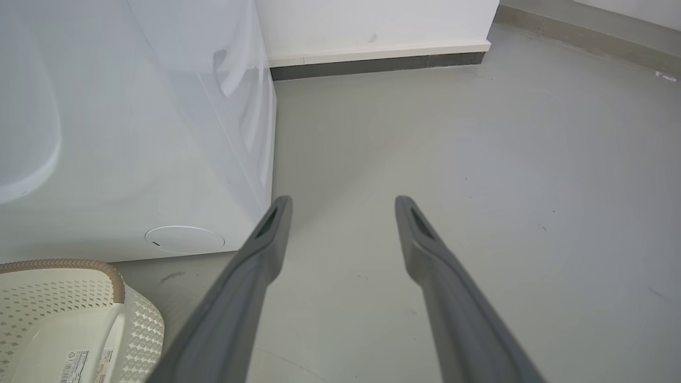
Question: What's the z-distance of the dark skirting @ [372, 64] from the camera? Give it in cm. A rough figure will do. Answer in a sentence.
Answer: The distance from the camera to the dark skirting @ [372, 64] is 83 centimetres.

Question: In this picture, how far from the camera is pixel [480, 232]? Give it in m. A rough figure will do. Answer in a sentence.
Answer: The depth of pixel [480, 232] is 0.51 metres.

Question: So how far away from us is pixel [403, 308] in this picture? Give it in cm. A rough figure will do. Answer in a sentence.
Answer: The depth of pixel [403, 308] is 43 centimetres.

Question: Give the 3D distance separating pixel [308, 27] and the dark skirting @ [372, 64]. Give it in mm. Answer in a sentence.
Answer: The distance separating pixel [308, 27] and the dark skirting @ [372, 64] is roughly 223 millimetres.

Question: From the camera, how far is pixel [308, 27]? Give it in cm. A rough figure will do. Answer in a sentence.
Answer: In this image, the depth of pixel [308, 27] is roughly 73 centimetres.

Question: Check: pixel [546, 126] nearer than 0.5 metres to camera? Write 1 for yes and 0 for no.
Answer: 0

